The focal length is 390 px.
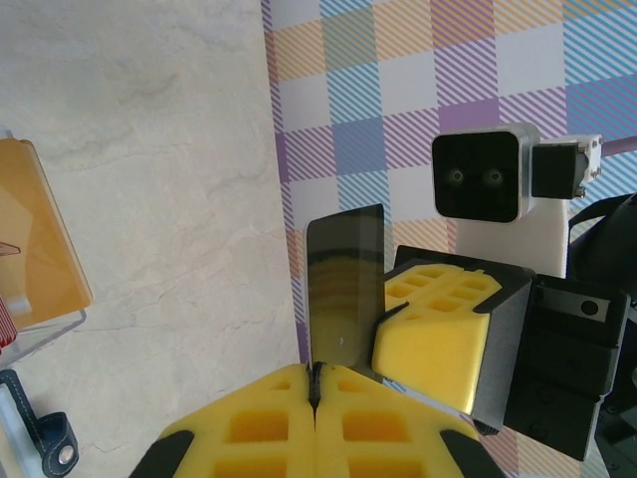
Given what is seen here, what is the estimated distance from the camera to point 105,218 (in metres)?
0.303

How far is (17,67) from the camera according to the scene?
245 millimetres

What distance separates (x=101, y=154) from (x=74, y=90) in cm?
4.8

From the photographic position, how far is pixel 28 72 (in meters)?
0.252

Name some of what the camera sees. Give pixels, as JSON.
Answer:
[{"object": "thin black plastic card", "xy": [343, 289]}]

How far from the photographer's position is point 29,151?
7.03 inches

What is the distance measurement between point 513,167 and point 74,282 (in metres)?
0.213

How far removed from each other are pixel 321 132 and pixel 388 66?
15.2cm

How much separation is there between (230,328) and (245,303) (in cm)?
4.6

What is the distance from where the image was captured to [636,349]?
21.9 cm

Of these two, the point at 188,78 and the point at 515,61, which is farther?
the point at 515,61

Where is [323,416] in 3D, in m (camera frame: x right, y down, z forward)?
(0.002, 0.030, 0.066)

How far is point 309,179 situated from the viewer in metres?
0.698

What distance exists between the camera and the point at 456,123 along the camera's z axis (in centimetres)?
61.5

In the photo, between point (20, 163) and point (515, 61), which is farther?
point (515, 61)

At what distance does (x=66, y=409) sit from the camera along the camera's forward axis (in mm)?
261

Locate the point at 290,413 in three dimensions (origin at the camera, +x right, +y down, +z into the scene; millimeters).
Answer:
(-4, 30, 67)

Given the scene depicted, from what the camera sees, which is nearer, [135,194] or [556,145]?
[556,145]
